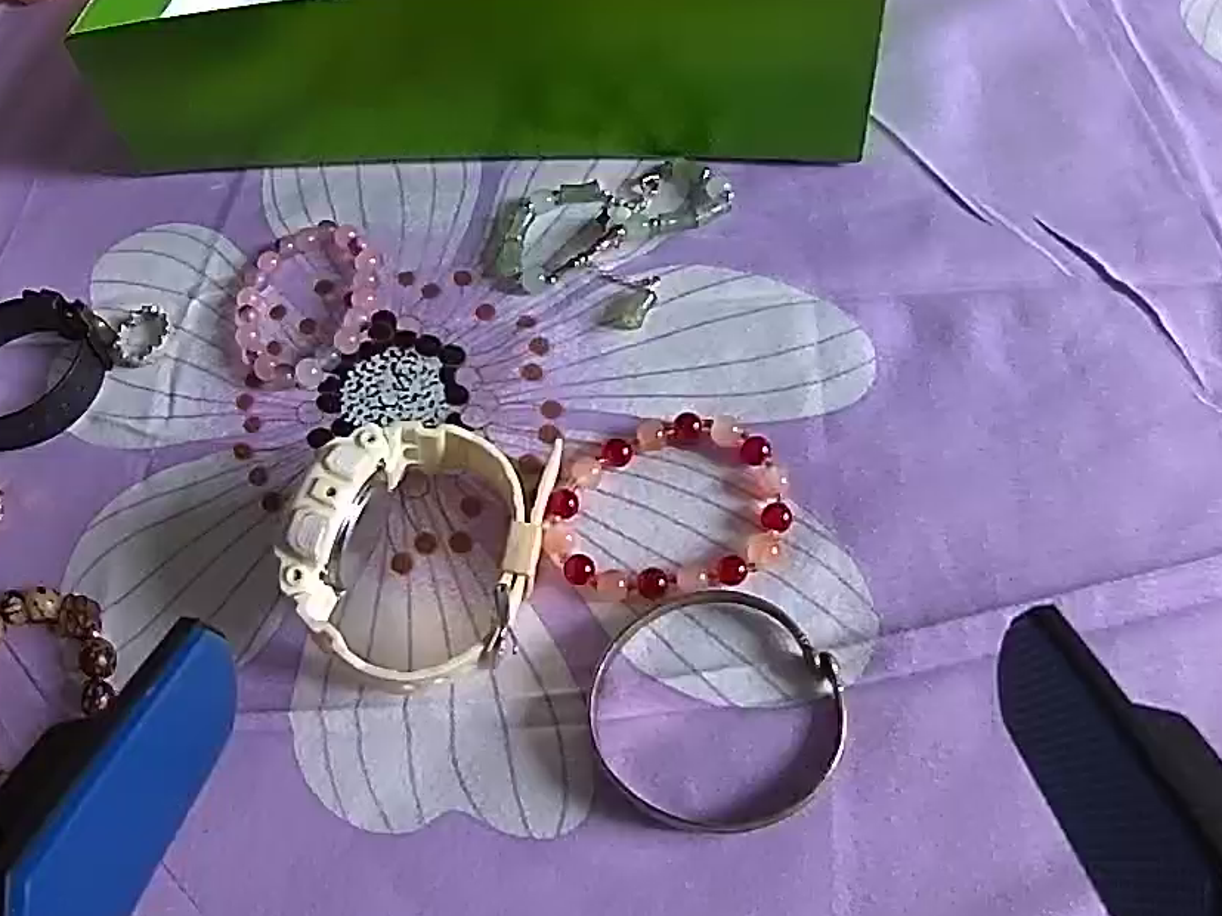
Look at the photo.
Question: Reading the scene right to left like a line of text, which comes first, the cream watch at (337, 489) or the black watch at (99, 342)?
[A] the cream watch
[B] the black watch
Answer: [A]

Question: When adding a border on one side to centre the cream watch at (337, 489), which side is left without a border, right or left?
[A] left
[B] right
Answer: [B]

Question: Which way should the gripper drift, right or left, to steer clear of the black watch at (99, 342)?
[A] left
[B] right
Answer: [B]

